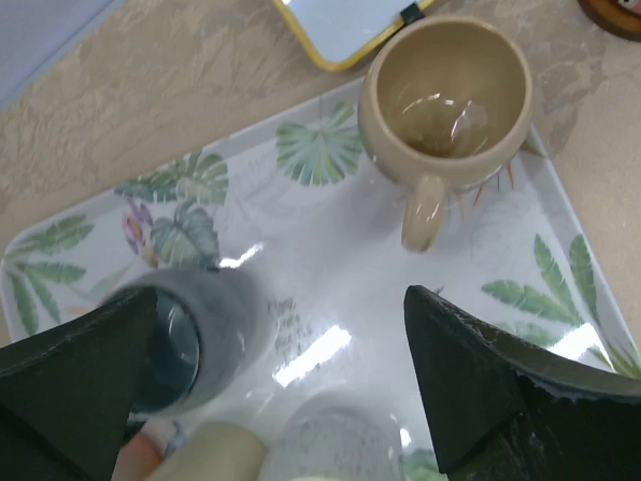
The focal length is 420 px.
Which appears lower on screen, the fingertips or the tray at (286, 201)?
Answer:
In the photo, the fingertips appear lower than the tray at (286, 201).
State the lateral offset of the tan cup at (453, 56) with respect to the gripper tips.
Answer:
The side offset from the fingertips to the tan cup at (453, 56) works out to 4.0in to the right.
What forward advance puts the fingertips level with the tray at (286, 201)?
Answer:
The approach depth from the fingertips to the tray at (286, 201) is about 6.1in.
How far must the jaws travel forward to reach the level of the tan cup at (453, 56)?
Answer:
The approach-axis offset between the TCP and the tan cup at (453, 56) is 6.5in.
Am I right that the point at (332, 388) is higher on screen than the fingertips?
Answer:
No.
